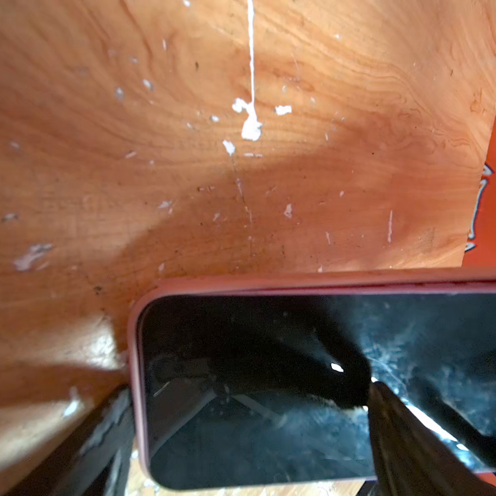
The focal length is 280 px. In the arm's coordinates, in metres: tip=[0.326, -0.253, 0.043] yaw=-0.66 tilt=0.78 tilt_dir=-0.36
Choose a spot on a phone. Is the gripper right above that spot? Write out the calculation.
Phone: pixel (251, 343)
Where the gripper would land: (244, 399)
Gap right in the image ≈ 0.002 m
Gap up in the image ≈ 0.020 m
Image right, in the arm's axes = (cos(yaw), sin(yaw)) = (cos(-0.66), sin(-0.66)) = (0.790, -0.613)
Image up, in the arm's axes = (-sin(yaw), cos(yaw)) = (0.613, 0.790)
Move = gap right * image right + gap up * image up = 0.002 * (0.790, -0.613) + 0.020 * (0.613, 0.790) = (0.014, 0.015) m
Target = tip + move = (0.326, -0.253) + (0.014, 0.015) = (0.340, -0.238) m
Length of the move = sqrt(0.014^2 + 0.015^2) = 0.021 m
Lined up (within 0.02 m)? 0.021 >= 0.02, so no
